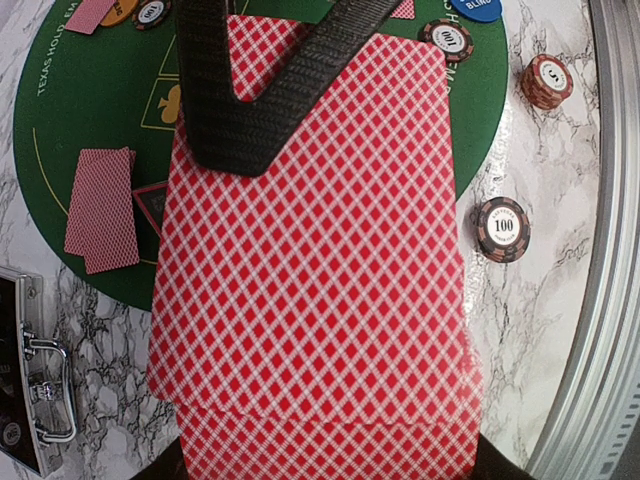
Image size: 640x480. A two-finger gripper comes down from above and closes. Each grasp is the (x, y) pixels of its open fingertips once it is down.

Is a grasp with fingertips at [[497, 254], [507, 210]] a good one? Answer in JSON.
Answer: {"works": false, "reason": "too_narrow"}

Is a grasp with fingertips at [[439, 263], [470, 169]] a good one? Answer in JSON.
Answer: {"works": false, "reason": "misses"}

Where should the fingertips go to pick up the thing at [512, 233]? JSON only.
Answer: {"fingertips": [[493, 182], [502, 278]]}

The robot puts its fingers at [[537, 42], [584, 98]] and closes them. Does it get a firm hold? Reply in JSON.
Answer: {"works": false, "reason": "slips"}

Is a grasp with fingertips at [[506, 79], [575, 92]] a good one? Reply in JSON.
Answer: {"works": true}

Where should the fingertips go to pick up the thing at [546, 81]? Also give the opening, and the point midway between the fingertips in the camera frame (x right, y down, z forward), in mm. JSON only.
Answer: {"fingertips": [[518, 55], [565, 116]], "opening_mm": 63, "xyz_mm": [173, -129, 210]}

